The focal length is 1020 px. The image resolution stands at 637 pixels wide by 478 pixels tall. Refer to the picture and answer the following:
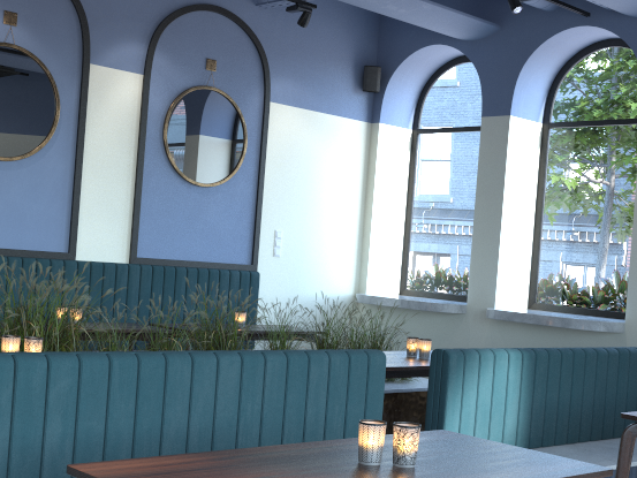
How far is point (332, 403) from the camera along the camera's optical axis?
411 centimetres

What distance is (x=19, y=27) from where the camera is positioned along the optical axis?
7702 millimetres

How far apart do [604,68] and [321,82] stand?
8.54 feet

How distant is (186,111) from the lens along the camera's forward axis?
8.67 m

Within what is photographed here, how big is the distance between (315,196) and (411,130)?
4.51ft

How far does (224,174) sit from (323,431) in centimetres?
512

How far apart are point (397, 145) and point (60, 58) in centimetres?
361

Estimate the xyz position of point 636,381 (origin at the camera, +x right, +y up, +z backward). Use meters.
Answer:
(1.79, -0.81, -5.65)

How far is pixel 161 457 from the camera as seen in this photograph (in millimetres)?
2769

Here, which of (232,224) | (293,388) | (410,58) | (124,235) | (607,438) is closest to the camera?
(293,388)

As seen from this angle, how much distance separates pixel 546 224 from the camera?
357 inches

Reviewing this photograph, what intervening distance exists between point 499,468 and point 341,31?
7.37 meters

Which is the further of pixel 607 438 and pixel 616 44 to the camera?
pixel 616 44

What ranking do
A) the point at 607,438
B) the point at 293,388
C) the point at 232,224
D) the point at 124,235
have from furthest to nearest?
the point at 232,224 → the point at 124,235 → the point at 607,438 → the point at 293,388

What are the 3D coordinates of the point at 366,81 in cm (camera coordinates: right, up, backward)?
(47, 152, -992)

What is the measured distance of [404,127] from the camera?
10.3 metres

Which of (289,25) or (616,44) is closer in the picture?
(616,44)

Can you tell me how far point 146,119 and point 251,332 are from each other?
6.97ft

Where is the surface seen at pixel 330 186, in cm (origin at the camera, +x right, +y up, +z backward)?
(11, 50, -979)

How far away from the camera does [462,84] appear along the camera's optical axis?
9923mm

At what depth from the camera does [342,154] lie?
9886 mm

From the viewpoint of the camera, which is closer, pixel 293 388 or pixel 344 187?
pixel 293 388

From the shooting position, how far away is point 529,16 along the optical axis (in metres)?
8.75
